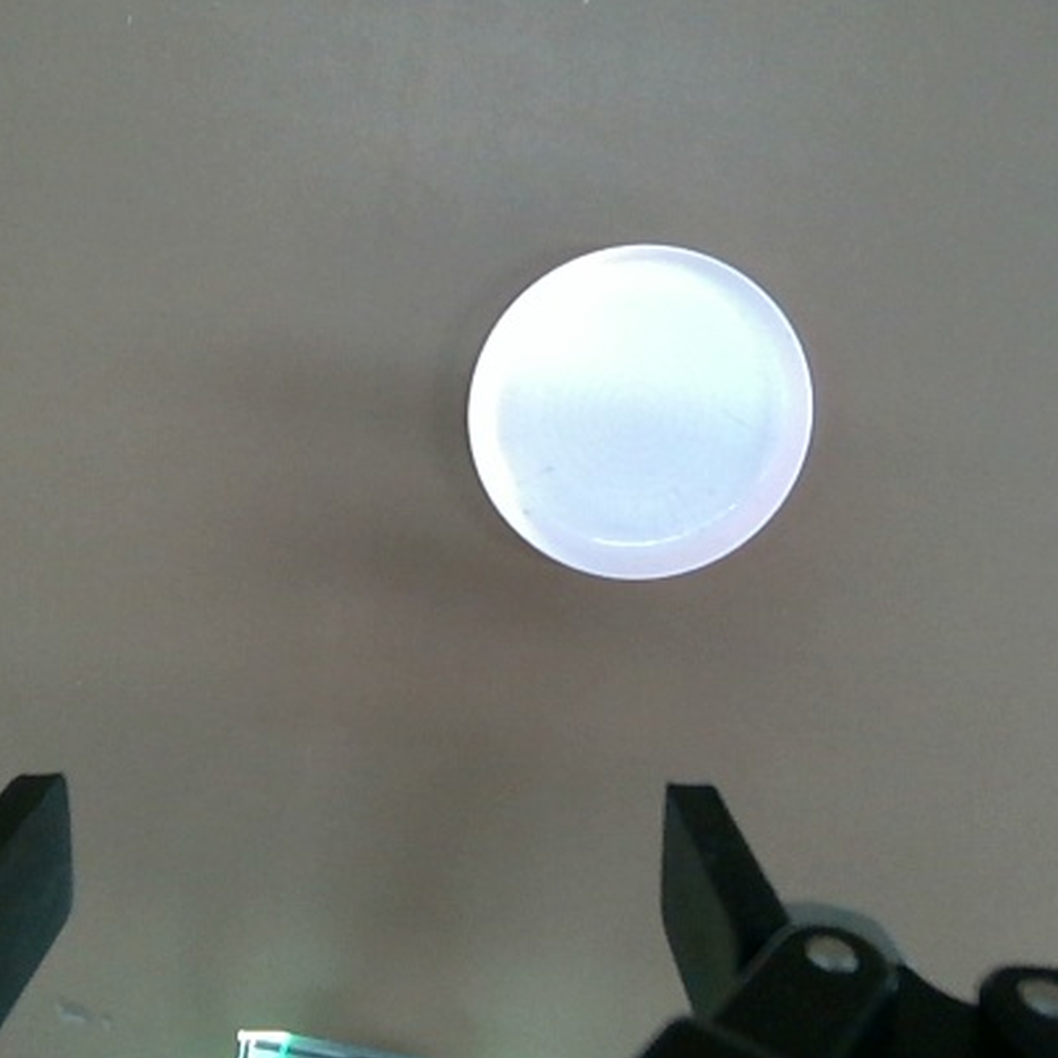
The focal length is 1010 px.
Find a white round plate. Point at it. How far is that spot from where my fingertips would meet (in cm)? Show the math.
Where the fingertips would meet: pixel (376, 806), depth ≈ 16.4 cm
White round plate: pixel (641, 408), depth ≈ 56.5 cm
Ahead = object depth - fingertip depth = 56.5 - 16.4 = 40.1 cm
Right of the fingertips ≈ 12.1 cm
Down from the fingertips ≈ -7.6 cm
Total distance = √(ahead² + right² + down²) = √(40.1² + 12.1² + (-7.6)²) = 42.6 cm
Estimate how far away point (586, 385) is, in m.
0.563
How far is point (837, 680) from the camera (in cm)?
59.6
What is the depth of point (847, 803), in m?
0.613
